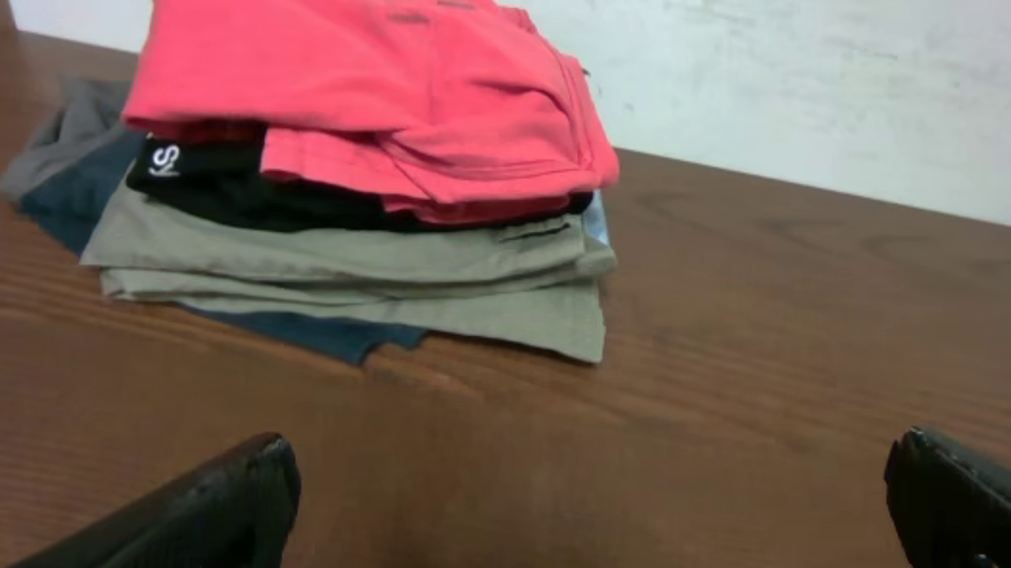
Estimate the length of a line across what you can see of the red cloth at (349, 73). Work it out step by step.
Actual size ≈ 22.9 cm
Edges: (152, 20), (608, 144)
Size in pixels = √((608 - 152)² + (144 - 20)²) = 473 px
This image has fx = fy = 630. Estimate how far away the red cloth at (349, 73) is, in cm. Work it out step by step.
Distance = focal length × actual size / size in pixels = 630 × 22.9 / 473 = 30.5 cm
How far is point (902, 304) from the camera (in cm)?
47.1
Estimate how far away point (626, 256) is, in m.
0.453
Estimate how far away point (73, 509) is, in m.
0.232
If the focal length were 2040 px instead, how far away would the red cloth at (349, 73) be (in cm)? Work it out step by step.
Distance = focal length × actual size / size in pixels = 2040 × 22.9 / 473 = 98.8 cm
